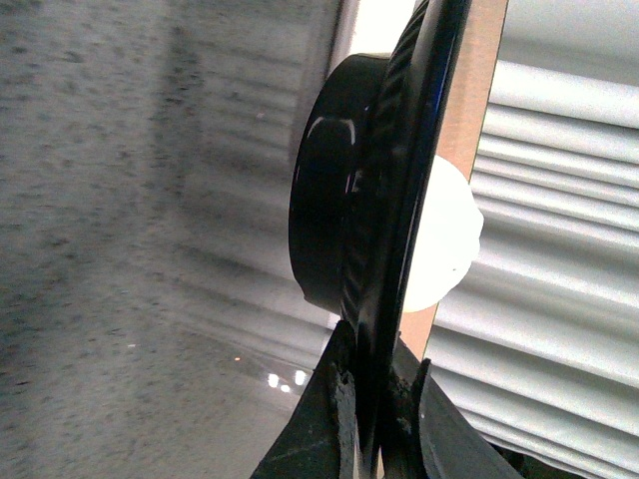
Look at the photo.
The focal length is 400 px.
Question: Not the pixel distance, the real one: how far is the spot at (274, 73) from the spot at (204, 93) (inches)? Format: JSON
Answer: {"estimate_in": 2.9}

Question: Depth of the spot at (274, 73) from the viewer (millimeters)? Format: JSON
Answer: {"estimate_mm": 216}

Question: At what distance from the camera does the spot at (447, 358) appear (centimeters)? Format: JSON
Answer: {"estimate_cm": 60.8}

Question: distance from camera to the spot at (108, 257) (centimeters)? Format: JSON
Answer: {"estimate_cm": 12.5}

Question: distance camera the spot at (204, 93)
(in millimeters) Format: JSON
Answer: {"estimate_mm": 154}

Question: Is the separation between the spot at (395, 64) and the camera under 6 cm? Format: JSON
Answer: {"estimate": false}

